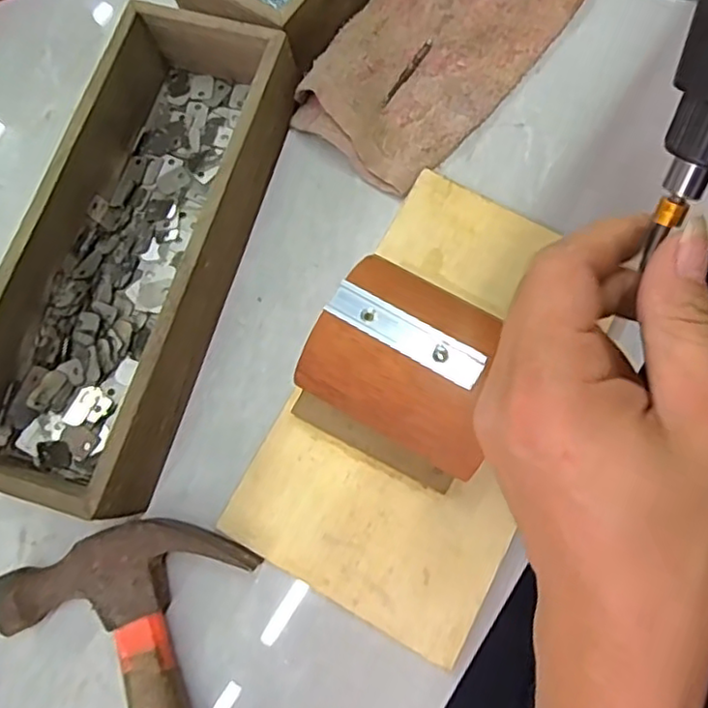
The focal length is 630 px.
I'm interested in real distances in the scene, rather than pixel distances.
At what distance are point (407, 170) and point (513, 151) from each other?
7.3 cm

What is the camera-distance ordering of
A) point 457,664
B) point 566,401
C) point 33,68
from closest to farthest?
1. point 566,401
2. point 457,664
3. point 33,68

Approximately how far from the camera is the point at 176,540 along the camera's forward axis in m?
0.348

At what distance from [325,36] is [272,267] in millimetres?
162

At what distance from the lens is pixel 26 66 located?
443 mm

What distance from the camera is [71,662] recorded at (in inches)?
14.54

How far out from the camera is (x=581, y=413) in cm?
16.9

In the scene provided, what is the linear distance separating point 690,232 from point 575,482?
0.274 feet

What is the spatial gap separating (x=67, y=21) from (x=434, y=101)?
276mm

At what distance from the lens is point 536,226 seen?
0.380m

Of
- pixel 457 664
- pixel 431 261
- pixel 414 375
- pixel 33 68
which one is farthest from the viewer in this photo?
pixel 33 68

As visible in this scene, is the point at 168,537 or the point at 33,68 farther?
the point at 33,68

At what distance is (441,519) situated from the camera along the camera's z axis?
355 millimetres

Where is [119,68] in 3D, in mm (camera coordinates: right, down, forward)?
(-145, -180, 385)

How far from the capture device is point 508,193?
0.393 meters

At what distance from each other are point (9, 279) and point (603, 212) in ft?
1.142

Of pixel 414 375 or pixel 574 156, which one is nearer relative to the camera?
pixel 414 375

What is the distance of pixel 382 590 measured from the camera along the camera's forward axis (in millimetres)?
352

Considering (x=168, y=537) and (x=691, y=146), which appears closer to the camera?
(x=691, y=146)

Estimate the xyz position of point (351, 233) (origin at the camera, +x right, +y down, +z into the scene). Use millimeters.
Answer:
(0, -79, 396)

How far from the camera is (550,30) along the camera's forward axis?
1.336 ft

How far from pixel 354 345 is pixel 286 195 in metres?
0.159

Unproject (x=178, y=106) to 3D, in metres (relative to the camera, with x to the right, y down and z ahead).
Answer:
(-0.115, -0.167, 0.413)
